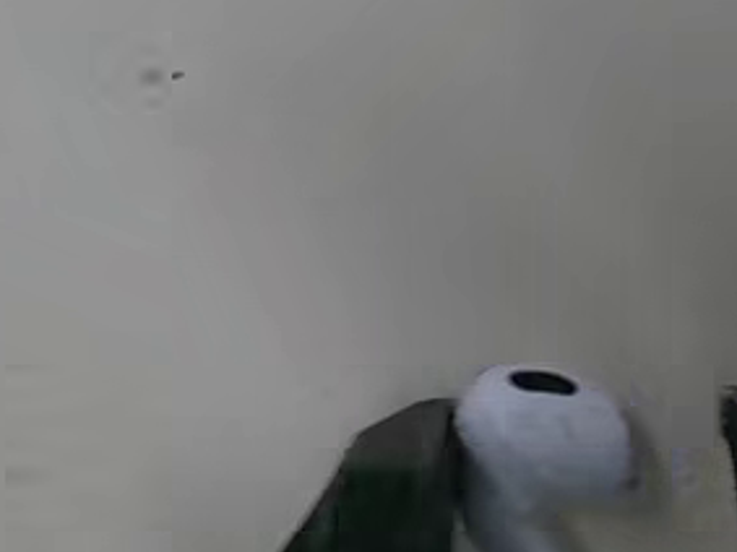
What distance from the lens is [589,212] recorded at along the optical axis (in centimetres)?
9.9

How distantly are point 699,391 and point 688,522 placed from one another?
0.51 inches

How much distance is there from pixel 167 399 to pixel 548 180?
0.043 meters

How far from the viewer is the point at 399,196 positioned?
0.332 ft

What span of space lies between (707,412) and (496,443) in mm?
22

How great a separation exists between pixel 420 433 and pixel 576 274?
0.023m

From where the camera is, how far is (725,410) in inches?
3.70

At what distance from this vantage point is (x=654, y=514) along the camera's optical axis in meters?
0.096

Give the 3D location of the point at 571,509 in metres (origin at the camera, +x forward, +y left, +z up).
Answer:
(0.094, -0.019, -0.022)

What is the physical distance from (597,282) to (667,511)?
2.4 centimetres

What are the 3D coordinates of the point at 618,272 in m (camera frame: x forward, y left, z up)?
(0.098, -0.025, 0.000)

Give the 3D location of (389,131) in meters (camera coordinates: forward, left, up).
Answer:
(0.102, -0.002, 0.014)

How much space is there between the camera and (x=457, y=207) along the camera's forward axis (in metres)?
0.100

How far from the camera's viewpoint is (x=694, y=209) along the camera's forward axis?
0.319 feet

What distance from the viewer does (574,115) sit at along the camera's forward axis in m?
0.099

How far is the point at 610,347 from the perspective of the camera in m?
0.098

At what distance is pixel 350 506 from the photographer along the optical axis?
0.250 ft

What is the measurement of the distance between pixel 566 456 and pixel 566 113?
1.32 inches
